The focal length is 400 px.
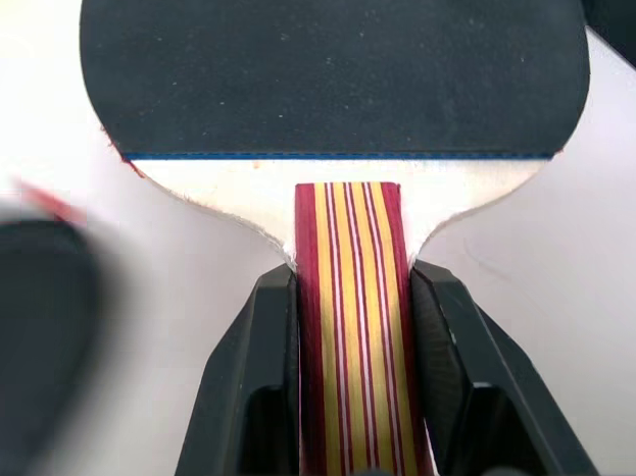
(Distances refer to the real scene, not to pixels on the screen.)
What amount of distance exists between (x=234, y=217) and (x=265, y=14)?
59mm

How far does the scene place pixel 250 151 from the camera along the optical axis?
3.97 inches

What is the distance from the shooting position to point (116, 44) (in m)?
0.105

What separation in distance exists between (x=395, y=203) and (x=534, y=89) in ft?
0.189

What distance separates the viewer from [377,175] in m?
0.102

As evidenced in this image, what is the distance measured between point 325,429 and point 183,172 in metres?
0.067

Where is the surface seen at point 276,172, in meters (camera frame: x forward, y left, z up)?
(0.099, 0.010, 0.016)

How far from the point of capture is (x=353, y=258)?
8.4 cm

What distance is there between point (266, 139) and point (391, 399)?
68 mm

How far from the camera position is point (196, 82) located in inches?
4.10

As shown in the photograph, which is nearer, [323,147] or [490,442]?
[490,442]

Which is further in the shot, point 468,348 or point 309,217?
point 309,217

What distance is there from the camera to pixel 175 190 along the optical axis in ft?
0.323

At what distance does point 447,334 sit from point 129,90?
97mm

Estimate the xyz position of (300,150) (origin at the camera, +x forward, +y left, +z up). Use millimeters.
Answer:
(102, 4, 23)

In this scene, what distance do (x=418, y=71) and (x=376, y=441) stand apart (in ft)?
0.306

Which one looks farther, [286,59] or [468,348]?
[286,59]

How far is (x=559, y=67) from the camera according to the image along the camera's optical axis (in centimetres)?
11.5

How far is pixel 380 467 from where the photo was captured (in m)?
0.071

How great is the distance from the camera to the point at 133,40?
0.346 feet

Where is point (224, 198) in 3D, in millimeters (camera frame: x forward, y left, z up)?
(98, 23, 10)
